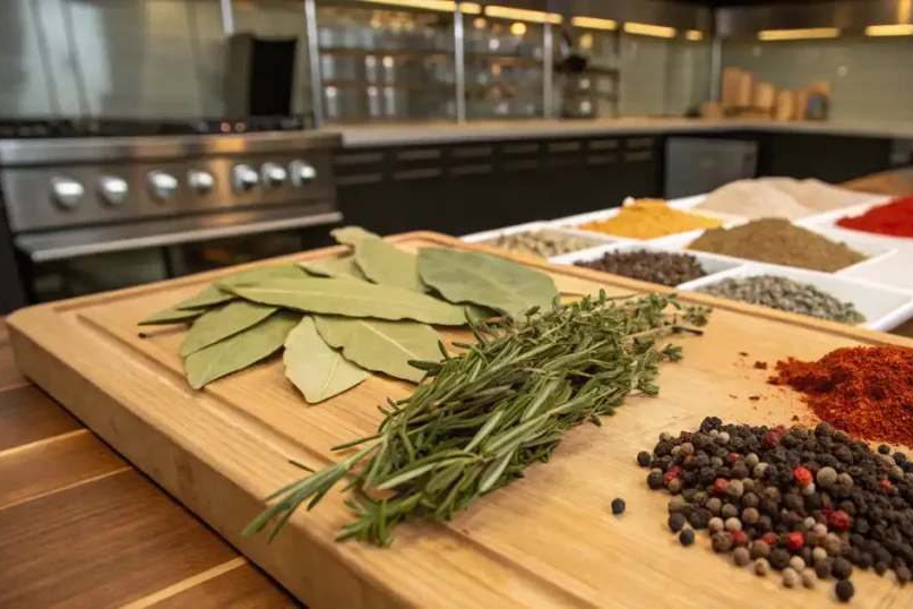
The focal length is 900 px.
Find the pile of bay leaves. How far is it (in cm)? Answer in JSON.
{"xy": [346, 311], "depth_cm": 41.0}
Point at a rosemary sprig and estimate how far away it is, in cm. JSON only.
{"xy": [494, 410], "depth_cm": 30.4}
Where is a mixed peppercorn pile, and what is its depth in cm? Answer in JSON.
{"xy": [804, 503], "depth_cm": 28.5}
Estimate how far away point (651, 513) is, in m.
0.292
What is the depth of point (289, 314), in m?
0.421
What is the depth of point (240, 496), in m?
0.296
